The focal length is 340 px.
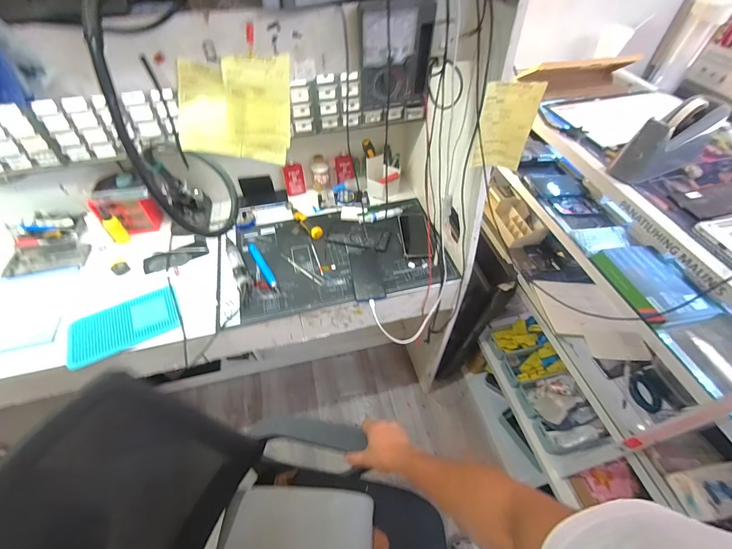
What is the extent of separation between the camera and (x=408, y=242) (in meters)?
1.192

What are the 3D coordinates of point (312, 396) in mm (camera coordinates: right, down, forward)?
(-226, 516, 1421)

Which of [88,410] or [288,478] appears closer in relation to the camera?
[88,410]

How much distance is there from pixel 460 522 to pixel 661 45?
130.2 centimetres

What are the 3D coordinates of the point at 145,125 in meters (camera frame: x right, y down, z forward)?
(-0.475, -0.320, 0.723)

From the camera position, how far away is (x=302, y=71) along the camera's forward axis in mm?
559

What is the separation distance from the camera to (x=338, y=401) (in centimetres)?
137.4

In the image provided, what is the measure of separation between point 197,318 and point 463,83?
0.734 metres

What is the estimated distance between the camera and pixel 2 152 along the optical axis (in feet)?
2.255

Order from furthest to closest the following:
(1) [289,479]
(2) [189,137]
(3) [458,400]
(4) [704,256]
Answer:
1. (3) [458,400]
2. (1) [289,479]
3. (2) [189,137]
4. (4) [704,256]

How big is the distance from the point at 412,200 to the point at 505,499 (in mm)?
784

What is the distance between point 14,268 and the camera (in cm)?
83.0

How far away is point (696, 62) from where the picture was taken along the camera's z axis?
90.7 cm

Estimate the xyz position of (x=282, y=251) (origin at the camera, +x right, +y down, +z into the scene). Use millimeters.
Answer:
(-221, -61, 891)

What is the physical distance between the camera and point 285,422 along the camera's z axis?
0.705 m

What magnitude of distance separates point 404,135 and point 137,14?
0.712 m

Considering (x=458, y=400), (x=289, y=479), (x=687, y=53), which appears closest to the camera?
(x=289, y=479)

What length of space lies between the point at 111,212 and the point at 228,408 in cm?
87.8

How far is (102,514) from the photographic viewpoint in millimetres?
465

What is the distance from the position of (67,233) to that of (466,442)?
1.422 metres

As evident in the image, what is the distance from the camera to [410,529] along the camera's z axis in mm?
713

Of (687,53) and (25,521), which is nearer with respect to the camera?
(25,521)
